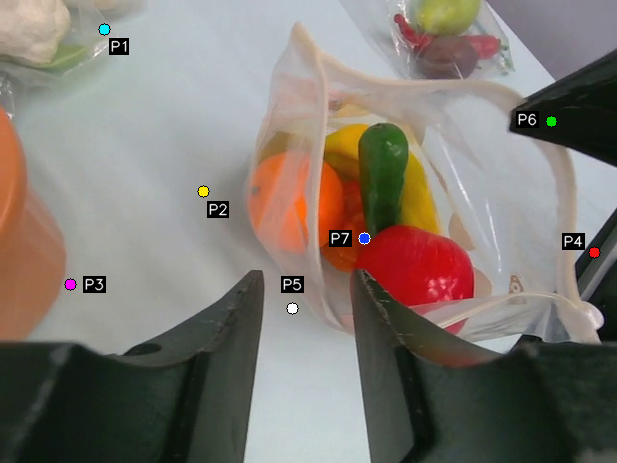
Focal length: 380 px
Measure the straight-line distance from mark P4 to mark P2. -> About 500 mm.
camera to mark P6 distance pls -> About 181 mm.
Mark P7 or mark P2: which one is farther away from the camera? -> Mark P2.
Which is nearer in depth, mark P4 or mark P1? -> Mark P1.
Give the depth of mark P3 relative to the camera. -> About 295 mm.
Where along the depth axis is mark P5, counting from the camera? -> About 345 mm.
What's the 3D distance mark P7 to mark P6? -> About 142 mm.
